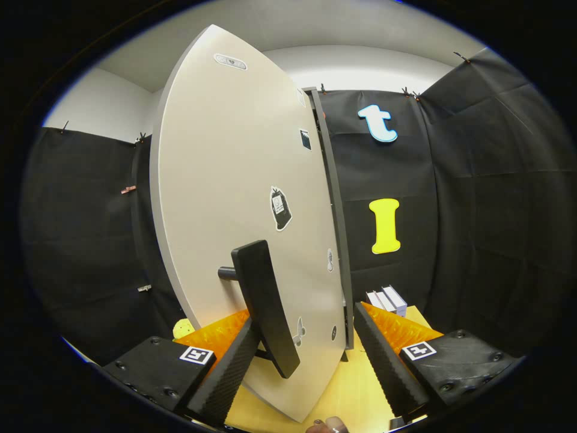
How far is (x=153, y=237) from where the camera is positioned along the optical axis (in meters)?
0.889

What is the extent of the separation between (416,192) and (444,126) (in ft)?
1.396

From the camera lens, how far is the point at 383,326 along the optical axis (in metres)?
0.090

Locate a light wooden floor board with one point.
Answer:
(350, 391)

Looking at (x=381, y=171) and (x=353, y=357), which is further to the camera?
(x=381, y=171)

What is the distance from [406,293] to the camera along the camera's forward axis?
2.683 ft

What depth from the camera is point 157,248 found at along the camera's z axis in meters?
0.892

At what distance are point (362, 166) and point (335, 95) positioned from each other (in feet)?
1.558

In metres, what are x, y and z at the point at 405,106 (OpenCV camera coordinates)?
(0.596, -0.686, 0.751)

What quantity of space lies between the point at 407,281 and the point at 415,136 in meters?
0.845

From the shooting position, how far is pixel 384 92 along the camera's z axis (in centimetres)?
77.0

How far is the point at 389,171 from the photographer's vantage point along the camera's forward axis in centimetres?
80.5

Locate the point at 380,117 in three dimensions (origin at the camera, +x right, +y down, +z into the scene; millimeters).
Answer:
(443, -578, 790)

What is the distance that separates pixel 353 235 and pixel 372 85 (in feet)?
3.180

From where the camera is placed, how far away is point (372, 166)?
820 millimetres

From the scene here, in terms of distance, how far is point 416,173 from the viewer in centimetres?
77.3

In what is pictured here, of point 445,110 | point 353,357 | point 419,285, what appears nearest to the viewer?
point 353,357
